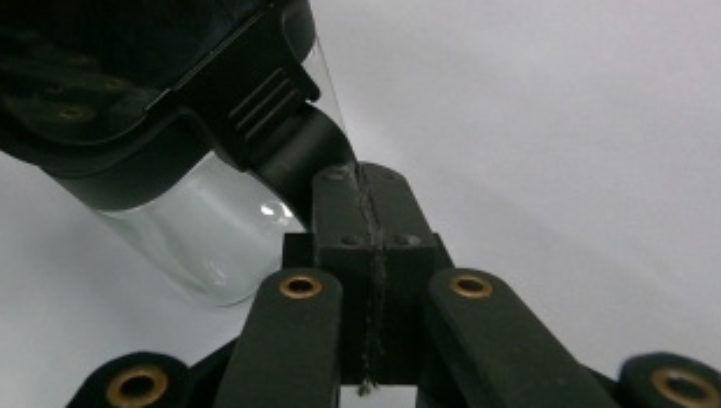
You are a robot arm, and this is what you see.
Q1. What distance separates the spot at pixel column 451, row 236 from the camera?
[1] 0.167 m [2] 0.063 m [3] 0.103 m [4] 0.039 m
A1. 1

Q2. What distance separates the spot at pixel column 687, row 306 from the camera?
[1] 1.084 m [2] 0.285 m [3] 0.556 m [4] 0.146 m
A2. 4

Q3. What distance separates the spot at pixel column 708, row 271 from the camera?
[1] 0.150 m [2] 0.265 m [3] 0.085 m [4] 0.048 m
A3. 1

Q4. What distance separates the spot at pixel column 621, row 336 from the camera?
[1] 0.815 m [2] 0.257 m [3] 0.458 m [4] 0.144 m
A4. 4

